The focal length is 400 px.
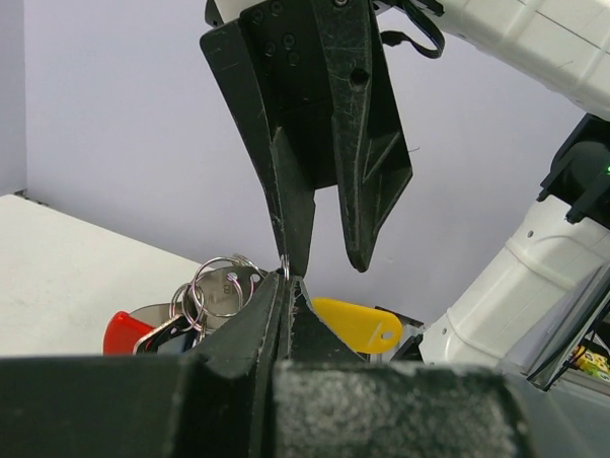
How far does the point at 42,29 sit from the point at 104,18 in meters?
0.127

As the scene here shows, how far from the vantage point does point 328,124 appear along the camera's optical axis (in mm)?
207

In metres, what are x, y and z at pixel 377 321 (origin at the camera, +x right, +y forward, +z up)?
(0.030, 0.166, -0.039)

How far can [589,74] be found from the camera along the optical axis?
266 millimetres

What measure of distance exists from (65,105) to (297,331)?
813 mm

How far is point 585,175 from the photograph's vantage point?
326 millimetres

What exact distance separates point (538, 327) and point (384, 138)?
63.4 cm

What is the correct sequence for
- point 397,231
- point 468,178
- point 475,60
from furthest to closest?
point 397,231 > point 468,178 > point 475,60

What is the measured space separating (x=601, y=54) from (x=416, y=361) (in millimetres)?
303

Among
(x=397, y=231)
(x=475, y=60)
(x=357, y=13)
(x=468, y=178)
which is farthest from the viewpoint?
(x=397, y=231)

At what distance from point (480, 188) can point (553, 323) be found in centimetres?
25.8

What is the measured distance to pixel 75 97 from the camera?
0.716m

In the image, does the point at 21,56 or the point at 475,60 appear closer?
the point at 475,60

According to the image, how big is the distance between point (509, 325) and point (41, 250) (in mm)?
658

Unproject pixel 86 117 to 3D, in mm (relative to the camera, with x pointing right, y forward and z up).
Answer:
(-402, 725, 206)

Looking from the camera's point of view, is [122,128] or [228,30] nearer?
[228,30]

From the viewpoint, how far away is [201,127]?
2.263 feet

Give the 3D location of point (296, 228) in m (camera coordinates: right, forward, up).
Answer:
(-0.004, 0.184, 0.000)

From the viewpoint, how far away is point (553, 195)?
343 millimetres

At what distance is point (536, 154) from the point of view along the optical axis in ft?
1.968

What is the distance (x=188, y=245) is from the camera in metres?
0.777

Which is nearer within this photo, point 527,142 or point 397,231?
point 527,142

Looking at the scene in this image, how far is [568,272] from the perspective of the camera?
327 mm
